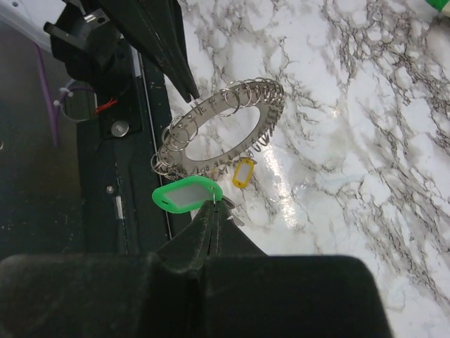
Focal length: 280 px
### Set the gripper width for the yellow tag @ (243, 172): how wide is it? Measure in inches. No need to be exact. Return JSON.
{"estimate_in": 1}

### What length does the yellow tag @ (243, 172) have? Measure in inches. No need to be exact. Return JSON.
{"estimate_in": 2}

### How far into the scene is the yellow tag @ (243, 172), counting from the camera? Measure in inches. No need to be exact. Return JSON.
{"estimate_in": 16}

